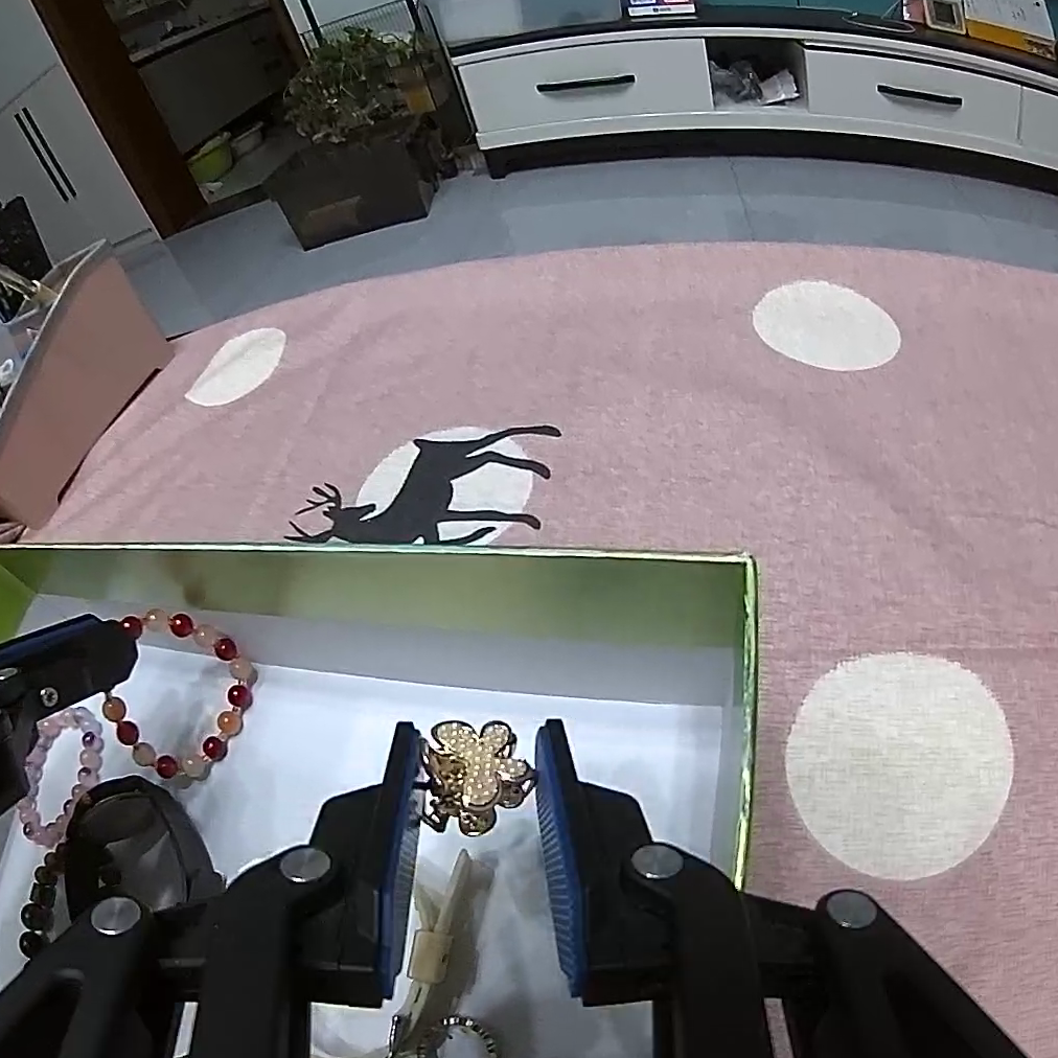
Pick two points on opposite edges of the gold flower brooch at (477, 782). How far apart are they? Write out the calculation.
Actual span ~ 2.3 cm
Opposite edges: (474, 837), (481, 725)
Span in the image = sqrt((481 - 474)**2 + (837 - 725)**2) = 112 px
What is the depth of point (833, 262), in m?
0.275
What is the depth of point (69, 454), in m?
0.344
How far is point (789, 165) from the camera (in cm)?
122.3
